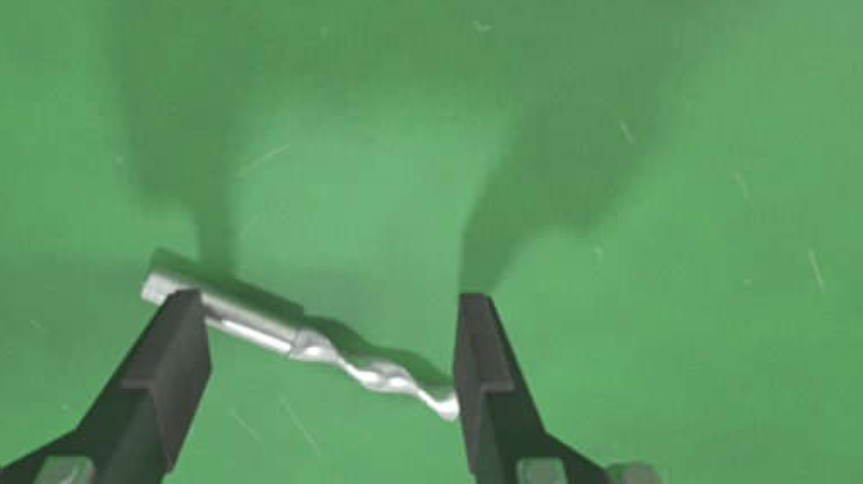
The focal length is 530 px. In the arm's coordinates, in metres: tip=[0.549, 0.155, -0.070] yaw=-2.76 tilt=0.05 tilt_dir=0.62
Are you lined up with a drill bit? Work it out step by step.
Drill bit: pixel (297, 339)
Spot straight below the gripper: (340, 289)
Gap right in the image ≈ -0.011 m
Gap up in the image ≈ -0.013 m
Image right, in the arm's axes = (cos(yaw), sin(yaw)) = (cos(-2.76), sin(-2.76)) = (-0.928, -0.372)
Image up, in the arm's axes = (-sin(yaw), cos(yaw)) = (0.372, -0.928)
Move = gap right * image right + gap up * image up = -0.011 * (-0.928, -0.372) + (-0.013) * (0.372, -0.928) = (0.005, 0.016) m
Target = tip + move = (0.549, 0.155) + (0.005, 0.016) = (0.554, 0.171) m
Distance to move = sqrt(0.005^2 + 0.016^2) = 0.017 m
Lined up (within 0.02 m)? 0.017 < 0.02, so yes
